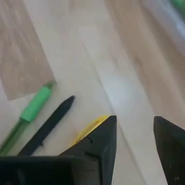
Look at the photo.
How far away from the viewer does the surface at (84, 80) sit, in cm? 18.3 centimetres.
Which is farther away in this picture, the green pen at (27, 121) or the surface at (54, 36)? The surface at (54, 36).
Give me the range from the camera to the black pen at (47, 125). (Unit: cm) 16.2 centimetres.
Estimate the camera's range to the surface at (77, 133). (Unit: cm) 17.0 centimetres.
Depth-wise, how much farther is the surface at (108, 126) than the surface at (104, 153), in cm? 2.2 centimetres.
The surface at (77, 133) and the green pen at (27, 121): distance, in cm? 4.6 centimetres.
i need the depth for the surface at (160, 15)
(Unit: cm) 19.2 centimetres.
